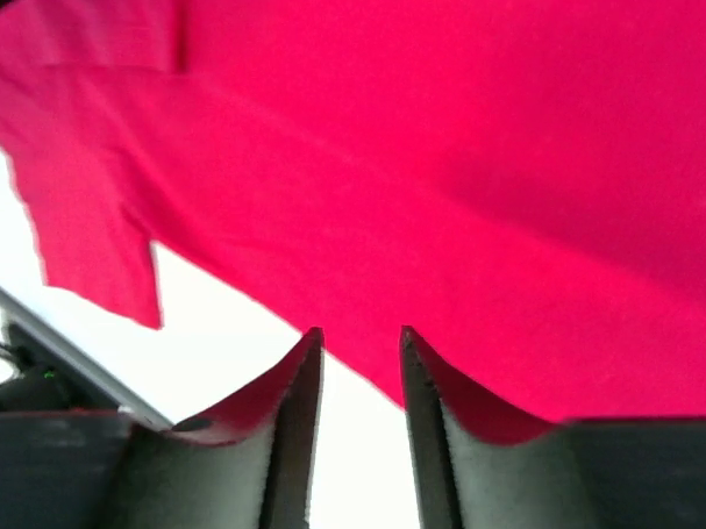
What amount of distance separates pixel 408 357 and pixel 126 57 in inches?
10.68

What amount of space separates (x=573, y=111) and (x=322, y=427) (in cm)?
25.5

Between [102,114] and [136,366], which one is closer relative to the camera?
[102,114]

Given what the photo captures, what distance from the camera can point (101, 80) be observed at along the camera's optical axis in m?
0.311

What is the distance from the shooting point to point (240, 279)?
12.27 inches

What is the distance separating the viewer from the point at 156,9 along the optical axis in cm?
25.8

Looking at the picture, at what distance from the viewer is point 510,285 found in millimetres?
215

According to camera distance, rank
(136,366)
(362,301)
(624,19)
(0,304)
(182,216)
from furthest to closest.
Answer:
(0,304) > (136,366) > (182,216) > (362,301) > (624,19)

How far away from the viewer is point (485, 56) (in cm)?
18.3

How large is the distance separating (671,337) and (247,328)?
0.835 feet

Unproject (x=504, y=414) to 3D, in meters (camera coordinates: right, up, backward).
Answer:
(0.027, -0.026, -0.079)

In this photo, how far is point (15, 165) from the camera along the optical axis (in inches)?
16.34

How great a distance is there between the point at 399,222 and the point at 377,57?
0.078m

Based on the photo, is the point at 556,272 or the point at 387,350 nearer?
the point at 556,272

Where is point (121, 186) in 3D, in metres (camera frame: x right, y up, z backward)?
(-0.170, 0.057, -0.339)

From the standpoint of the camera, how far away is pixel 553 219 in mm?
193

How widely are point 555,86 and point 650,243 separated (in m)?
0.072

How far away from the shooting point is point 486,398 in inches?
3.48

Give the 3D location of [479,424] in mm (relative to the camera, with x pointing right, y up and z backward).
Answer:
(21, -26, -73)

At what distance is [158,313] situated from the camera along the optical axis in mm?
377

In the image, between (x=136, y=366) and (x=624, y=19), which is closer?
(x=624, y=19)

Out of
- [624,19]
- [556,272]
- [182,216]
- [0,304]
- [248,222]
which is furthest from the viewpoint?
[0,304]
